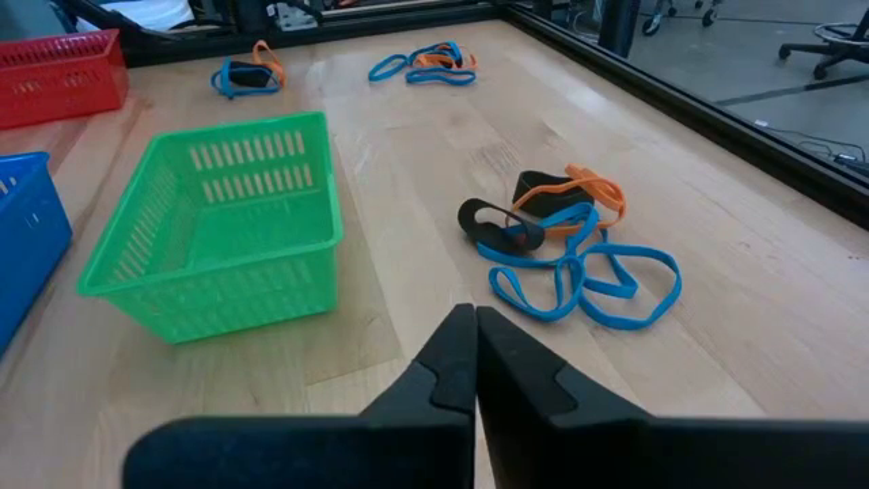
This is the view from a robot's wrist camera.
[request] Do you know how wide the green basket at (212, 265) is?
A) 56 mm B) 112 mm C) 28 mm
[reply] B) 112 mm
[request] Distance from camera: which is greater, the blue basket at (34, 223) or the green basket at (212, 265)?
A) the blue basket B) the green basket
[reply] A) the blue basket
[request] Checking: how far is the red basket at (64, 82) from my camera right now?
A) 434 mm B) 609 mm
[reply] A) 434 mm
